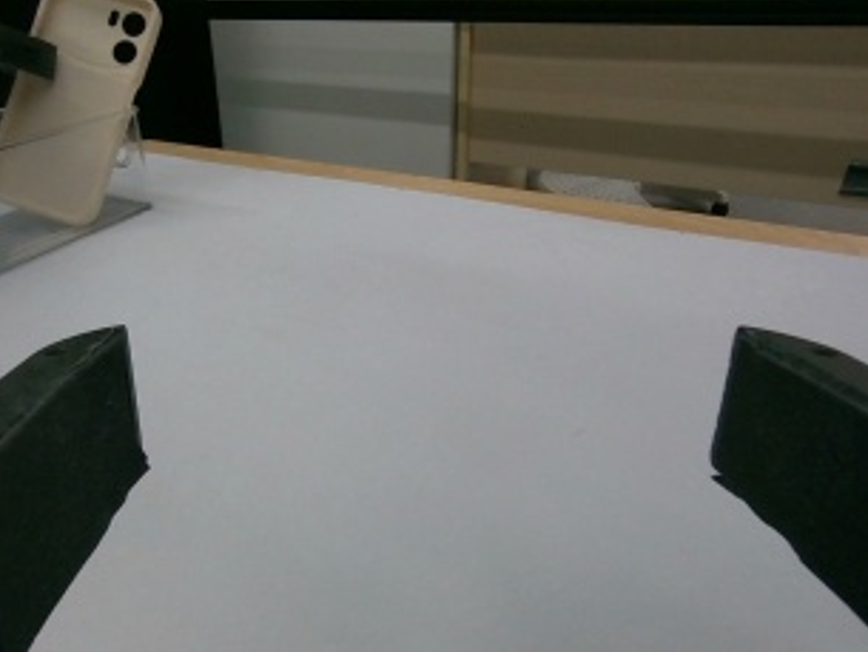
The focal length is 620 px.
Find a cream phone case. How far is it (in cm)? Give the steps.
Pixel: (61, 132)
Opposite edges: (18, 80), (128, 116)
Apparent size = √((128 - 18)² + (116 - 80)²) = 116 px
Actual size ≈ 8.2 cm
Distance from the camera = focal length × actual size / apparent size = 620 × 8.2 / 116 = 43.8 cm
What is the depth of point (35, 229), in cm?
42.5
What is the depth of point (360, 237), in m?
0.404
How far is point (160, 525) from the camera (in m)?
0.204
